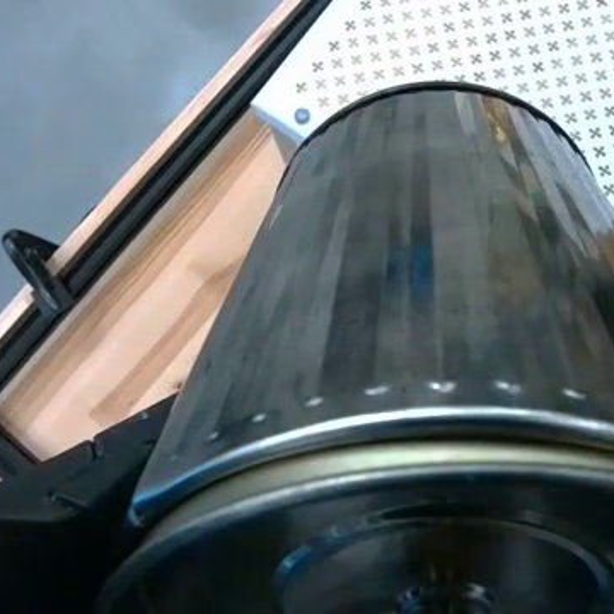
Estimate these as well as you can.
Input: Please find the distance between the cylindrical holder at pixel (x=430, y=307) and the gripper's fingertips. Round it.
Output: roughly 5cm
